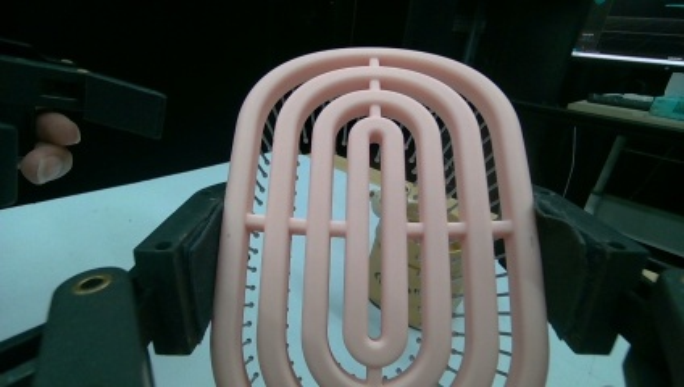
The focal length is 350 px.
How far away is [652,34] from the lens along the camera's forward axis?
123.6 centimetres

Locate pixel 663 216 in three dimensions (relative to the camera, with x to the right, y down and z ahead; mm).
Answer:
(1214, 89, 1312)

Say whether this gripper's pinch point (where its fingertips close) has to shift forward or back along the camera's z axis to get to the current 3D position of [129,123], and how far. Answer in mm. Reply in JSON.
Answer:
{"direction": "forward", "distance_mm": 70}

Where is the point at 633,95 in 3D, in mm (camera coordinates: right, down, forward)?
(1022, -341, 1219)

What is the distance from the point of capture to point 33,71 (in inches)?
6.06

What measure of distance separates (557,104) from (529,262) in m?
1.573

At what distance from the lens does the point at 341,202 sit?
469 mm

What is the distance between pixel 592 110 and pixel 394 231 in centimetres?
128.6

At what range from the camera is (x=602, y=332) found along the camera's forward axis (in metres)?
0.066

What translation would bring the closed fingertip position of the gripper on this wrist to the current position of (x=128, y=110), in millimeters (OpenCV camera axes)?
(-119, -49, 68)

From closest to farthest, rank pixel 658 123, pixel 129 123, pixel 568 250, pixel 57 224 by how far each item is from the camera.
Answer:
pixel 568 250, pixel 129 123, pixel 57 224, pixel 658 123

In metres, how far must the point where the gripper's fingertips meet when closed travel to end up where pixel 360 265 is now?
0.040

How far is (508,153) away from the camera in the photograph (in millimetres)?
77

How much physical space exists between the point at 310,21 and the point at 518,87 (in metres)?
0.911

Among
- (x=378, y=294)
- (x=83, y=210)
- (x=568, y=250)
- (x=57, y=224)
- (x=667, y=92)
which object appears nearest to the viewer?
(x=568, y=250)

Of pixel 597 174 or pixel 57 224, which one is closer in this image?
pixel 57 224

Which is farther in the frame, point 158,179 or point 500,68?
point 500,68

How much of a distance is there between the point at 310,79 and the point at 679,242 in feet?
5.773

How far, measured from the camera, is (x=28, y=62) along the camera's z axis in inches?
6.08

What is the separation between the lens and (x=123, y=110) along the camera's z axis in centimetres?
17.9

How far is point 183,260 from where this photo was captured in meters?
0.063

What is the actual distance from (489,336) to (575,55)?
166.5 cm

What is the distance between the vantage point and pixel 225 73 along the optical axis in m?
1.099

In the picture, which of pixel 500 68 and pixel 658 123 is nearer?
pixel 658 123

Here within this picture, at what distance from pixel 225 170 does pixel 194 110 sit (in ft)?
1.970

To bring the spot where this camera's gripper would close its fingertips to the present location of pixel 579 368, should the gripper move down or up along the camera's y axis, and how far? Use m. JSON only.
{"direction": "down", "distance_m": 0.120}

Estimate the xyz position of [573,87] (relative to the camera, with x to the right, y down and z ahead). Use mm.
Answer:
(954, -433, 1431)
